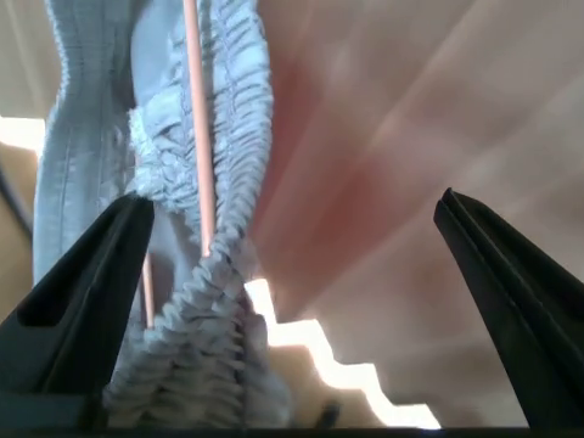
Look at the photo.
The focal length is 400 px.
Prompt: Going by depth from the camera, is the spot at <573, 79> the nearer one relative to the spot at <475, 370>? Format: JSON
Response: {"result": true}

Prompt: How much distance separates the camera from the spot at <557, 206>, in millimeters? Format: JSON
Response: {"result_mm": 467}

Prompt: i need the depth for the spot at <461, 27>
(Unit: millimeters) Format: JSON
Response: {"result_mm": 369}

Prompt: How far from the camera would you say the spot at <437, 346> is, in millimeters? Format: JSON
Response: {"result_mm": 810}

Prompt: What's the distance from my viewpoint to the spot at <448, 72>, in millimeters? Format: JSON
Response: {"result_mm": 404}

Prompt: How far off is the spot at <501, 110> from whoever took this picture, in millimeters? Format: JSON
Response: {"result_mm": 410}

